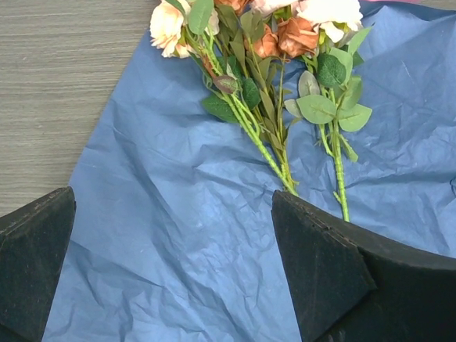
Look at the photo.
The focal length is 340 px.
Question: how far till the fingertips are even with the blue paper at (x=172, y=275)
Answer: About 43 millimeters along the axis.

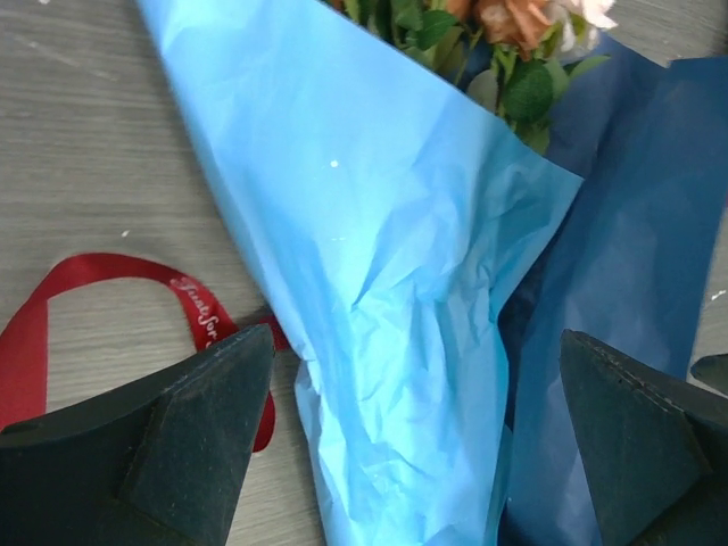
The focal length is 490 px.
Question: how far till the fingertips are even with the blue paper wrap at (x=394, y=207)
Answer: About 112 millimeters along the axis.

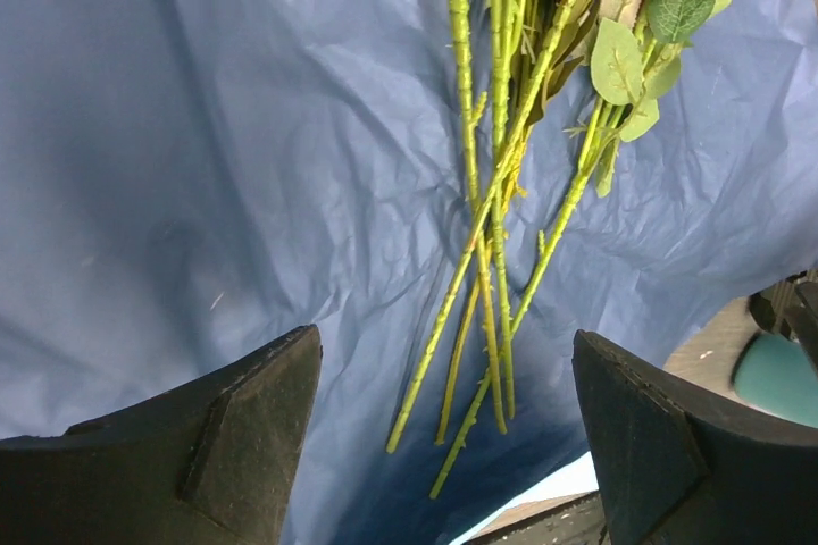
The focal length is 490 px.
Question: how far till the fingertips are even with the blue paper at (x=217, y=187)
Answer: About 52 millimeters along the axis.

